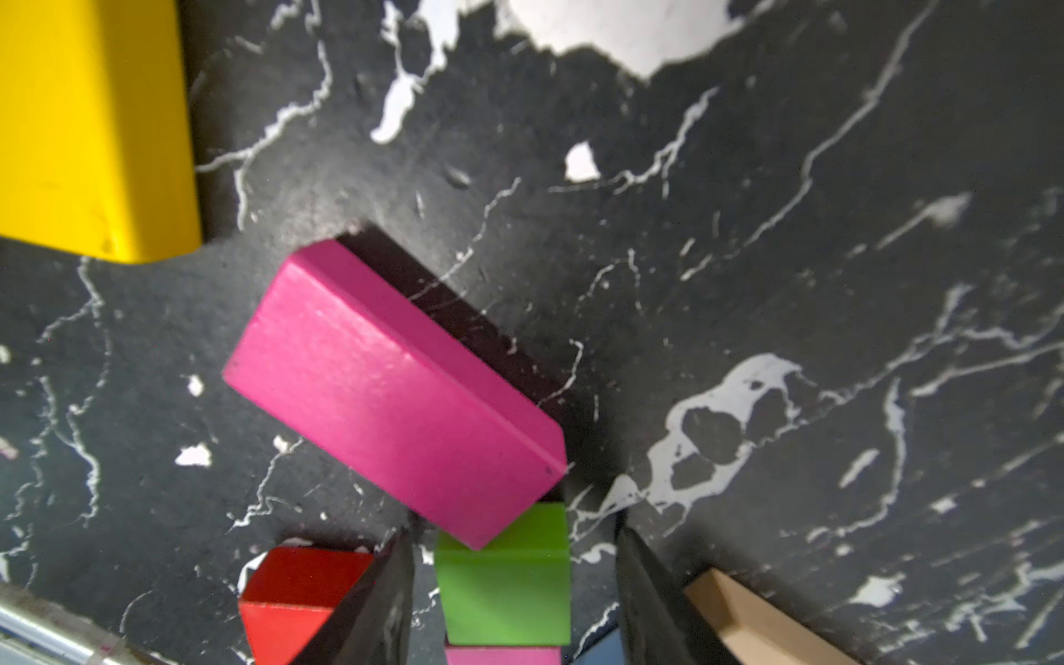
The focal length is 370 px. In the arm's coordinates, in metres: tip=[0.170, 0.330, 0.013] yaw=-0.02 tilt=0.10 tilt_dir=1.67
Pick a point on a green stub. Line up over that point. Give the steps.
Green stub: at (505, 582)
Spot straight below the gripper: (518, 549)
Gap right in the picture ≈ -0.003 m
Gap up in the picture ≈ 0.003 m
Picture right, in the arm's axes = (cos(yaw), sin(yaw)) = (cos(-0.02), sin(-0.02)) = (1.000, -0.020)
Picture up, in the arm's axes = (-sin(yaw), cos(yaw)) = (0.020, 1.000)
Move = gap right * picture right + gap up * picture up = -0.003 * (1.000, -0.020) + 0.003 * (0.020, 1.000) = (-0.003, 0.003) m
New position = tip + move = (0.170, 0.330) + (-0.003, 0.003) = (0.167, 0.333) m
Distance to move = sqrt((-0.003)^2 + 0.003^2) = 0.004 m
Already lined up (within 0.02 m)? 0.004 < 0.02, so yes
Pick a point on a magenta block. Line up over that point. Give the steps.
Magenta block: at (397, 392)
Spot straight below the gripper: (518, 549)
Gap right in the picture ≈ -0.022 m
Gap up in the picture ≈ 0.049 m
Picture right, in the arm's axes = (cos(yaw), sin(yaw)) = (cos(-0.02), sin(-0.02)) = (1.000, -0.020)
Picture up, in the arm's axes = (-sin(yaw), cos(yaw)) = (0.020, 1.000)
Move = gap right * picture right + gap up * picture up = -0.022 * (1.000, -0.020) + 0.049 * (0.020, 1.000) = (-0.021, 0.049) m
New position = tip + move = (0.170, 0.330) + (-0.021, 0.049) = (0.149, 0.379) m
Distance to move = sqrt((-0.021)^2 + 0.049^2) = 0.053 m
Already lined up (within 0.02 m)? 0.053 >= 0.02, so no
